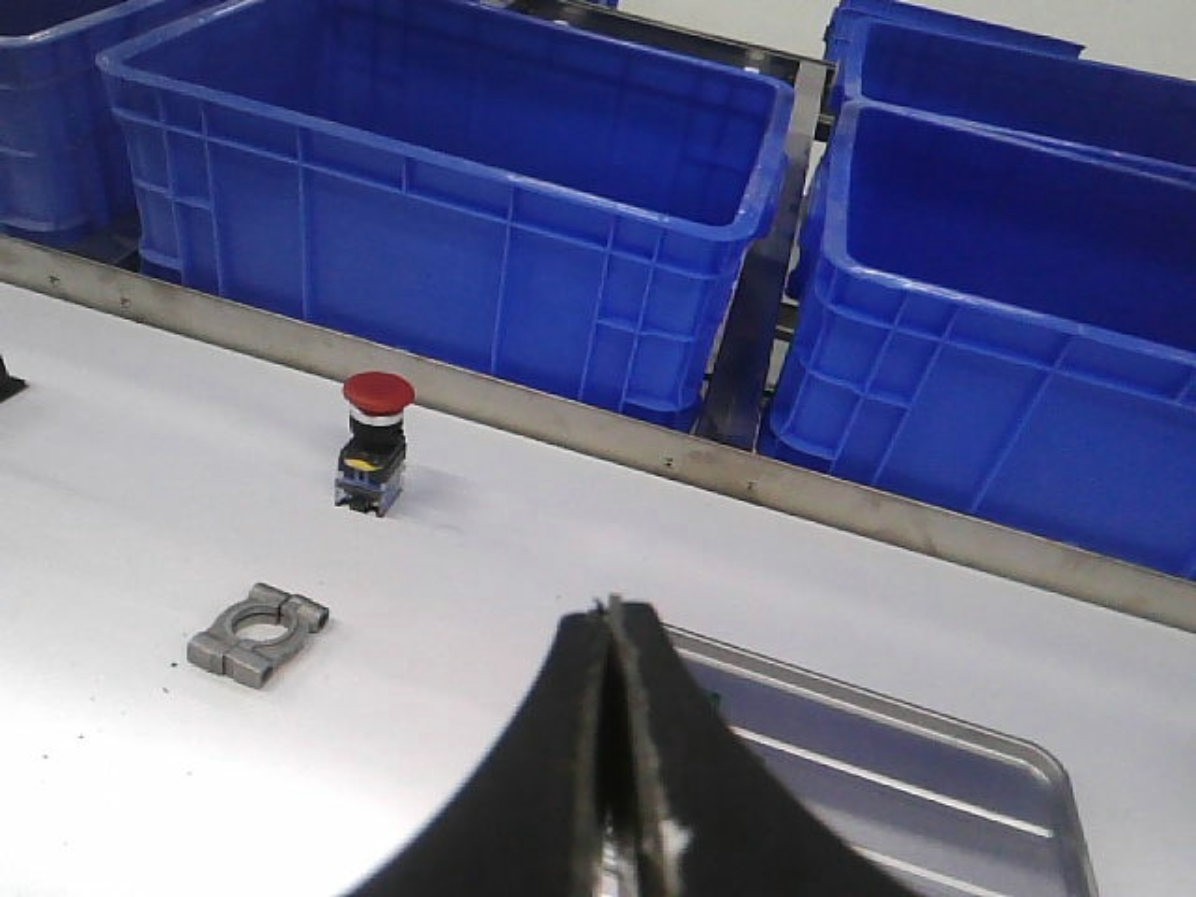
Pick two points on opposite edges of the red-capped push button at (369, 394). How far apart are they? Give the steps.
Real size ≈ 3.8 cm
Edges: (344, 394), (415, 394)
Apparent size = 415 - 344 = 71 px
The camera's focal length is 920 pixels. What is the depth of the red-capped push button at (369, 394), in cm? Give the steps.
Depth = focal length × real size / apparent size = 920 × 3.8 / 71 = 49.2 cm
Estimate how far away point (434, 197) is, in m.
0.57
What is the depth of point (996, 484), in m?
0.59
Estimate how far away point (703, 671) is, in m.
0.48
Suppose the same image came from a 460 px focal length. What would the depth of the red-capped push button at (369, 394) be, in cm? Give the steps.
Depth = focal length × real size / apparent size = 460 × 3.8 / 71 = 24.6 cm
